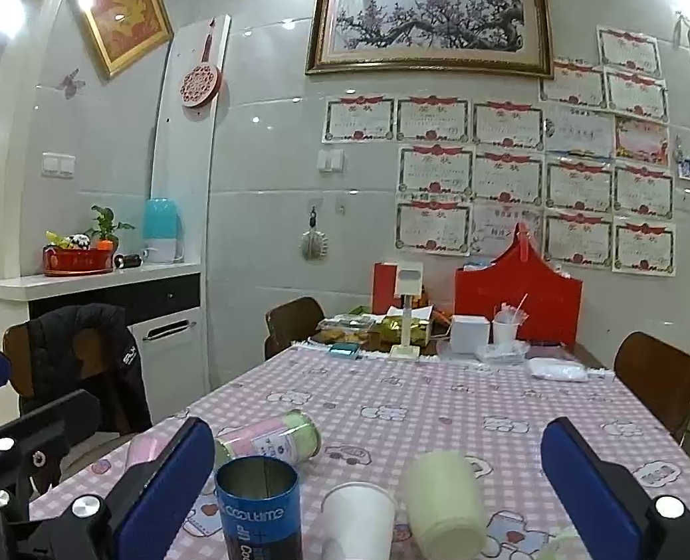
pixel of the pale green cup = 444,506
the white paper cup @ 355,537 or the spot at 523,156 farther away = The spot at 523,156.
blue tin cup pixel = 262,526
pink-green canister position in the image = 271,438
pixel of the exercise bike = Not in frame.
